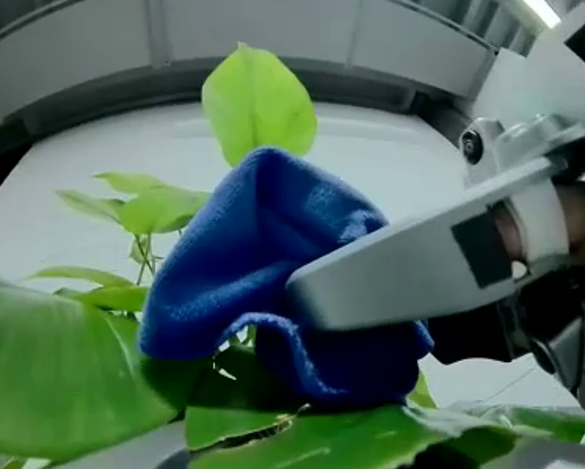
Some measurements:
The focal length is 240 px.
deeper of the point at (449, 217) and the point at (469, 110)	point at (469, 110)
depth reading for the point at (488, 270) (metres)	0.063
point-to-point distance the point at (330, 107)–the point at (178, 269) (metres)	2.157
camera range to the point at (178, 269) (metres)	0.091
